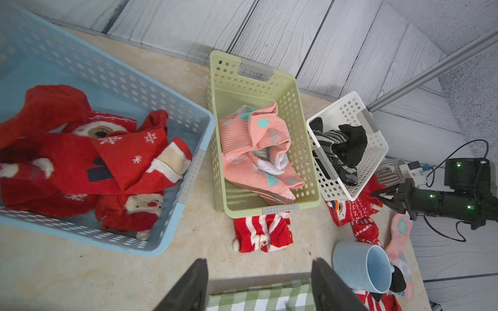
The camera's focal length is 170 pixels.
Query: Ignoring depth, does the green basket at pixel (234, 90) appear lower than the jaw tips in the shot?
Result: no
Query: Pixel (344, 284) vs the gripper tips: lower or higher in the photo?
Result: lower
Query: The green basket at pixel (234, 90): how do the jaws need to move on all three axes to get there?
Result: 49 mm left / 49 mm up / 380 mm forward
